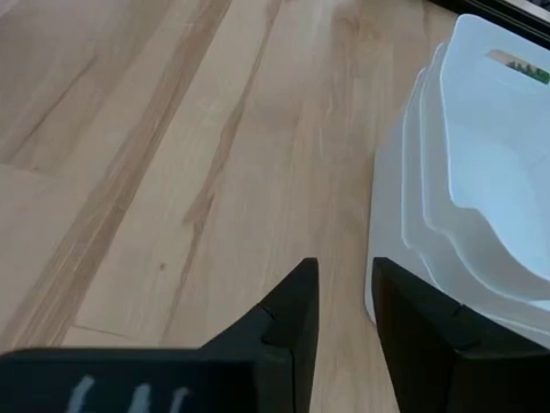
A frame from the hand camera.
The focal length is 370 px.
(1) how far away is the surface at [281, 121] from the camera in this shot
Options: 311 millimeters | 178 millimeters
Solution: 311 millimeters
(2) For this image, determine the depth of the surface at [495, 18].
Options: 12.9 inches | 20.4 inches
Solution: 20.4 inches
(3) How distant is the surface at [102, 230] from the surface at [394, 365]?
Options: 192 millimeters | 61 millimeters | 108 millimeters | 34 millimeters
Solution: 192 millimeters
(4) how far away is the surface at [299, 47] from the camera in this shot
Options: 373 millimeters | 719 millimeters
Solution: 373 millimeters
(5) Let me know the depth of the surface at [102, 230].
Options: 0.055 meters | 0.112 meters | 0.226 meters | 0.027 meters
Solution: 0.226 meters
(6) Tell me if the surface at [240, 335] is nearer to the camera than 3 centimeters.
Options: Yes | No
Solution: No
